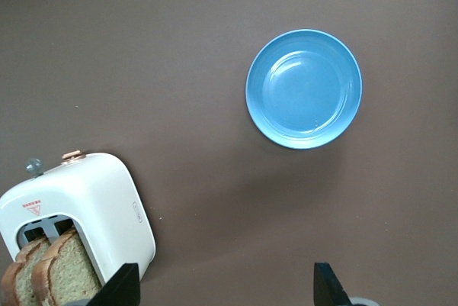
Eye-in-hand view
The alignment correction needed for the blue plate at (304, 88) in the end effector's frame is 111 millimeters right and 148 millimeters up.
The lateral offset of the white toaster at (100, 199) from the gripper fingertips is 195 millimeters left.
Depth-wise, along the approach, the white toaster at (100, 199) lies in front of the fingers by 245 millimeters.
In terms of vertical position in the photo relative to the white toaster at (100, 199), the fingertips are further down.
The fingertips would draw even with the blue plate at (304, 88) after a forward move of 367 millimeters.
